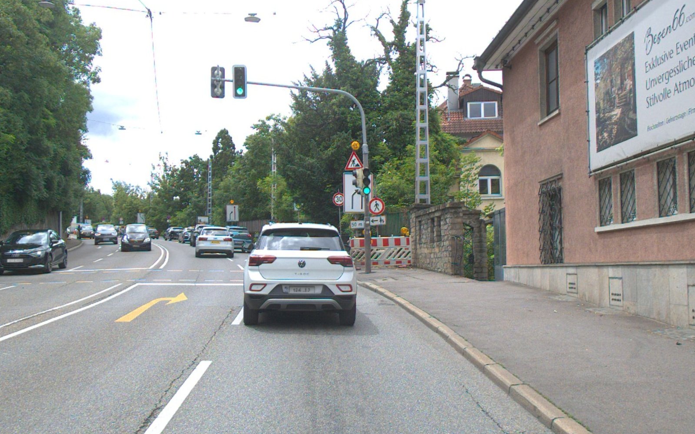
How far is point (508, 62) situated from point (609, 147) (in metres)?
6.28

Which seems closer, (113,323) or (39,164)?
(113,323)

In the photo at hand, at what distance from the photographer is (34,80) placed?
113 feet

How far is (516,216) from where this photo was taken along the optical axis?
17.5 meters

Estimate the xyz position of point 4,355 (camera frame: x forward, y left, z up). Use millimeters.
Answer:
(8495, 4210, -1624)

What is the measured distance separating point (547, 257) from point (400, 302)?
3.57 metres

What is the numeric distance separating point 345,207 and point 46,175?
18.0 m

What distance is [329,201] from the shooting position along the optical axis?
3497 cm

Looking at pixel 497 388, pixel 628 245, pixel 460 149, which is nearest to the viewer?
pixel 497 388

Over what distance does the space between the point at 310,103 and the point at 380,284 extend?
823 inches

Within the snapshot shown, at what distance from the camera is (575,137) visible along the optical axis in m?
13.7

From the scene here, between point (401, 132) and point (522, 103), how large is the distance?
19005mm

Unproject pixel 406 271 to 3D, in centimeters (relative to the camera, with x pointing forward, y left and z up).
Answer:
(2244, -186, -165)

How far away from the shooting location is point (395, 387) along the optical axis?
7149mm

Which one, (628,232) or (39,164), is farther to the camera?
(39,164)

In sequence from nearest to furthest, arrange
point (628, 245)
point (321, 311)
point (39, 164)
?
point (321, 311)
point (628, 245)
point (39, 164)

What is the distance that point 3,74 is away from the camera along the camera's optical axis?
3288 cm

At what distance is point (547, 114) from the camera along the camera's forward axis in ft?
51.2

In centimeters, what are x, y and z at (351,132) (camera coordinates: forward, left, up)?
(3361, -18, 384)

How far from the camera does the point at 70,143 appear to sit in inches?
1773

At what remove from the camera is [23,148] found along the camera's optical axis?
108 ft

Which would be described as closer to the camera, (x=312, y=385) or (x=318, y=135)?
(x=312, y=385)

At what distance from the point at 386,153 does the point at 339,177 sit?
2.65 meters
